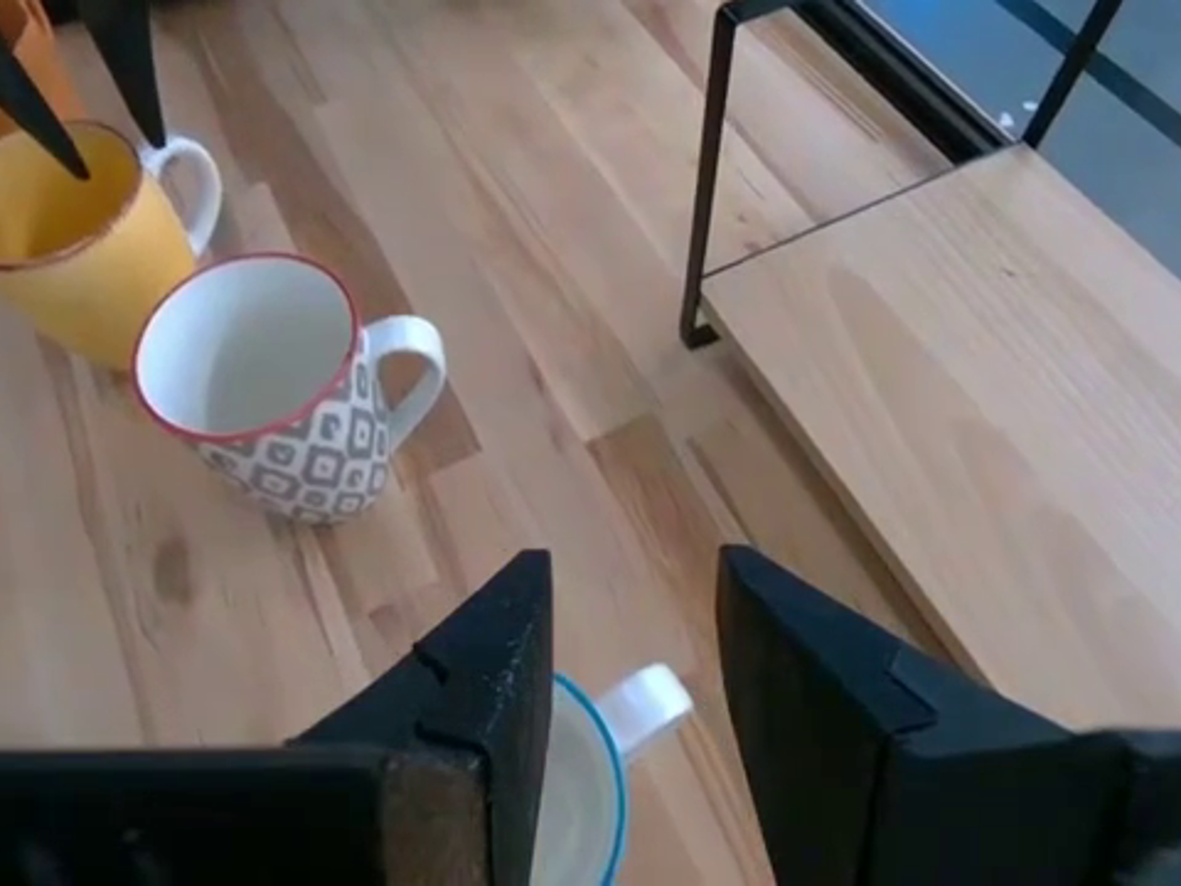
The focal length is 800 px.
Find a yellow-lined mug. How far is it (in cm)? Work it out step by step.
Pixel: (79, 247)
Opposite edges: (18, 304), (129, 142)
Size in the image = √((129 - 18)² + (304 - 142)²) = 196 px
Actual size ≈ 8.6 cm
Distance from the camera = focal length × actual size / size in the image = 800 × 8.6 / 196 = 35.1 cm
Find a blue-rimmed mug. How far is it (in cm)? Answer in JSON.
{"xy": [608, 727], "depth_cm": 23.6}
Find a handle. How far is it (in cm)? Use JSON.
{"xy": [402, 333], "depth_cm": 30.3}
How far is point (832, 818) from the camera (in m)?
0.07
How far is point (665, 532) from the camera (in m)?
0.36
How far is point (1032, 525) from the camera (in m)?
0.31
